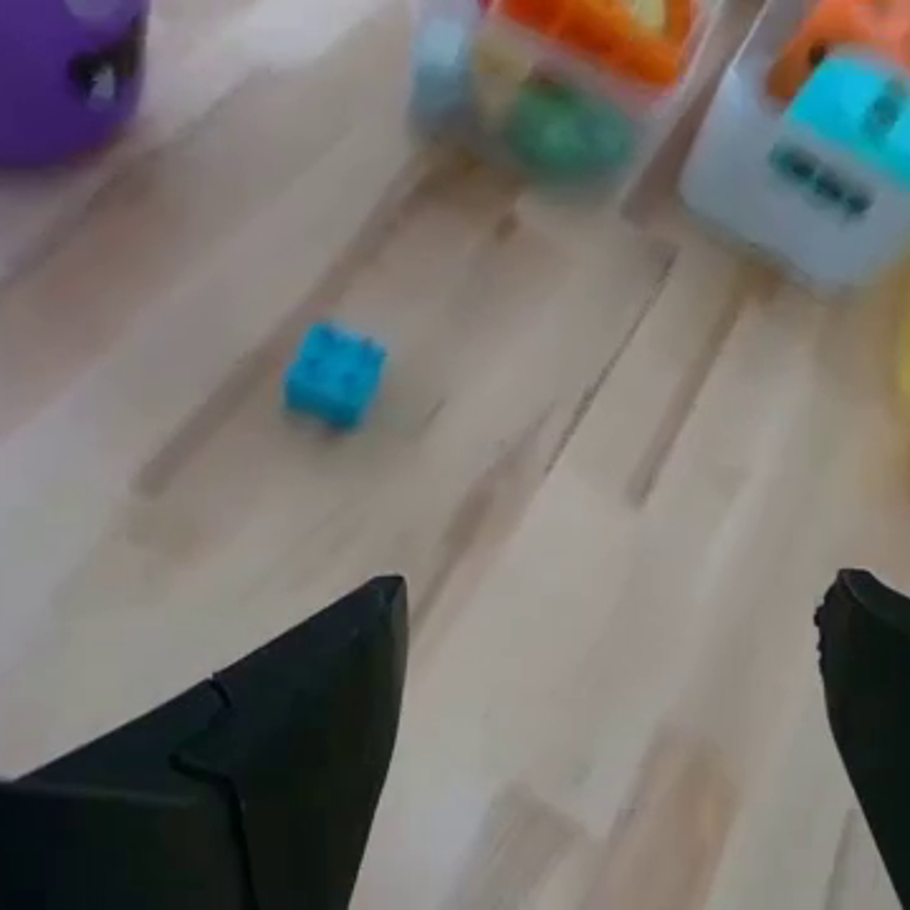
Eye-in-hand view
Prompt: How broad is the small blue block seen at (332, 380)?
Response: 3.3 centimeters

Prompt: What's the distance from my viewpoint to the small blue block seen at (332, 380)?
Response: 32.5 centimeters

